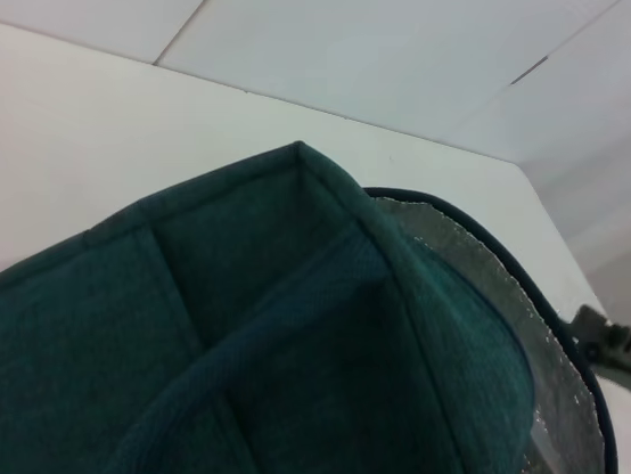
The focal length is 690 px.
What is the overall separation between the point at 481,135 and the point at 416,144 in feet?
0.34

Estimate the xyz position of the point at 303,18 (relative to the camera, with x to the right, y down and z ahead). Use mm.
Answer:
(-9, -163, 519)

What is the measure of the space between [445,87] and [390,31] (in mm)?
135

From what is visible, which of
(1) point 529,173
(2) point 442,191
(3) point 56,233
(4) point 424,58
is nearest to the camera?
(3) point 56,233

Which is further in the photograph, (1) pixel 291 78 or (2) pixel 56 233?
(1) pixel 291 78

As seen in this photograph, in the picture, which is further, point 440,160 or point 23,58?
point 440,160

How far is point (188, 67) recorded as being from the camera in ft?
1.71

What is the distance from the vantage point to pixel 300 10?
1.670ft

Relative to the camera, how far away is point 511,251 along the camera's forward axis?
78.9 cm

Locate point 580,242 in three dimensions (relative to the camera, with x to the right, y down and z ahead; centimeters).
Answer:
(54.3, 1.0, 145.0)

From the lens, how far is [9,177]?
37.1 centimetres

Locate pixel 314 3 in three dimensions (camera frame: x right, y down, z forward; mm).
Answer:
(0, -171, 508)

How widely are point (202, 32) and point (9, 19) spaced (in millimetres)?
129

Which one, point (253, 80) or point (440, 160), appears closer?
point (253, 80)

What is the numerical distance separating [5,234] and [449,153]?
565 mm

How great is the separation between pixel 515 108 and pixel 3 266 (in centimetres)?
60.4

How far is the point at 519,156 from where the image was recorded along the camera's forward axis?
918 millimetres

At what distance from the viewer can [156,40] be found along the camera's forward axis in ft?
1.59

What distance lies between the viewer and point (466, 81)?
0.69 m

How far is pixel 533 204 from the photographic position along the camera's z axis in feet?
2.99

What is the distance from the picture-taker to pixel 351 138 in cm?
66.6

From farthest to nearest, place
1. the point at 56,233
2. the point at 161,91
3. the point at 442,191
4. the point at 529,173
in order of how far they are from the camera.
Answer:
the point at 529,173, the point at 442,191, the point at 161,91, the point at 56,233

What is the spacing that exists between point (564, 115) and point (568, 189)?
0.28m
